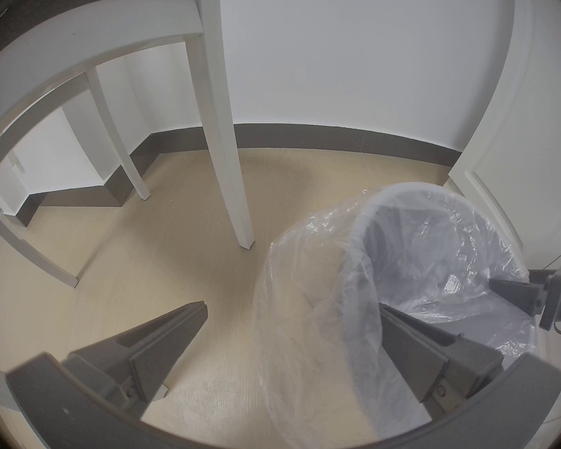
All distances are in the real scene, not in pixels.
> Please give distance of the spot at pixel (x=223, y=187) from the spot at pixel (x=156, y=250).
around 26.8 cm
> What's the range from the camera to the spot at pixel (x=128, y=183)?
around 44.2 cm
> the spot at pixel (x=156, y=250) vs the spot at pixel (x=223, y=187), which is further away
the spot at pixel (x=156, y=250)
